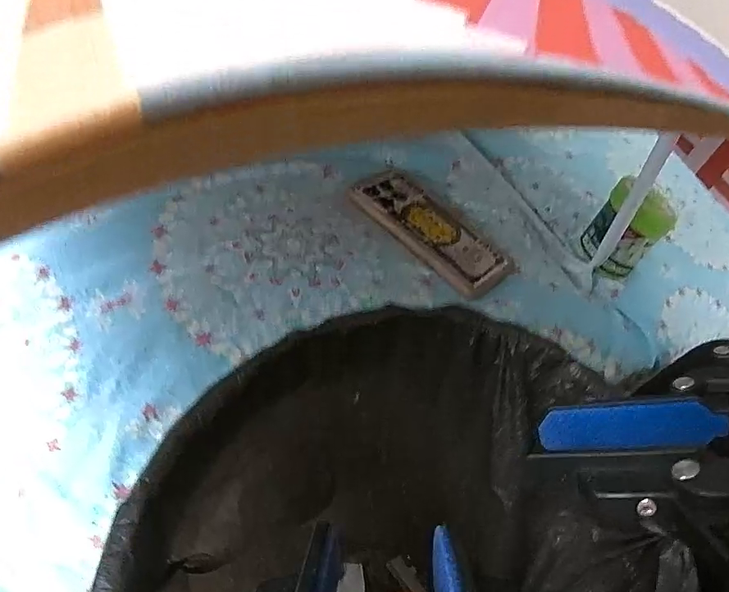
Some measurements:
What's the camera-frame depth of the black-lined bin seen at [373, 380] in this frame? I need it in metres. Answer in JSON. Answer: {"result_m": 0.202}
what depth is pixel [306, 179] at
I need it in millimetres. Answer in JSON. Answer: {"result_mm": 465}
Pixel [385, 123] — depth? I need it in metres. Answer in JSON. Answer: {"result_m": 0.103}
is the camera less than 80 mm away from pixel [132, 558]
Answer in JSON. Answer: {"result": false}
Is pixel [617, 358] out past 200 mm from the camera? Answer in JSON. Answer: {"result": true}
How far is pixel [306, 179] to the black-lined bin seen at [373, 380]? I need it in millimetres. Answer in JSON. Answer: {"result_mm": 305}
